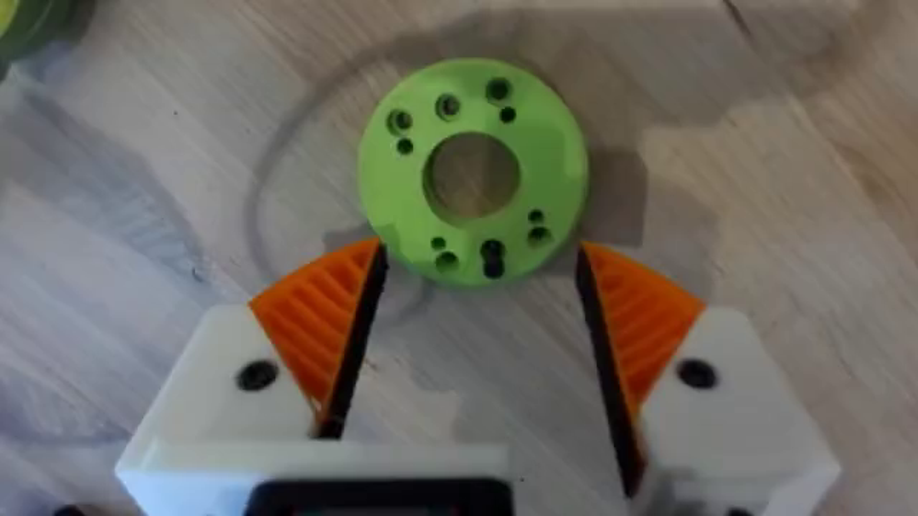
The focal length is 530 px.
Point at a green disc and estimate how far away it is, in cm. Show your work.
Location: (466, 95)
Opposite edges: (359, 172), (587, 172)
Size in pixels = 587 - 359 = 228 px
Real size: about 8.6 cm
Distance = focal length * real size / size in pixels = 530 * 8.6 / 228 = 20.0 cm
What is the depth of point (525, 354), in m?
0.244
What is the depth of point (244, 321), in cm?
16.6
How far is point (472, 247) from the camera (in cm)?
20.8
